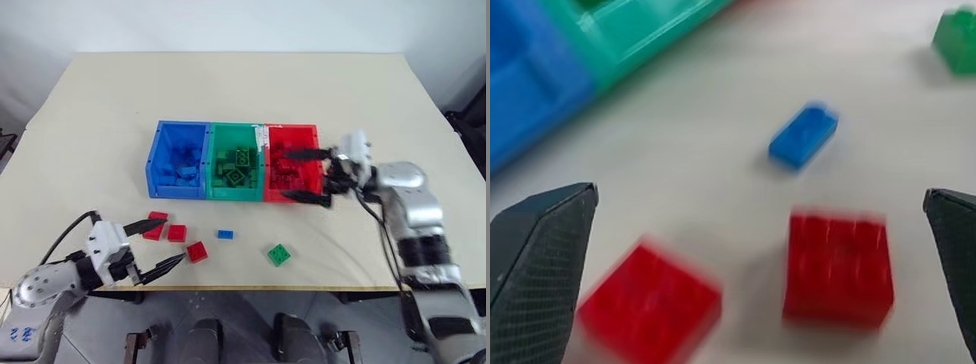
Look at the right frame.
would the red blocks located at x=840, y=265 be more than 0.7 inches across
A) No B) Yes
B
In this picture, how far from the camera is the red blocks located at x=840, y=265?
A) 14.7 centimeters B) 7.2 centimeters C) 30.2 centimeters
A
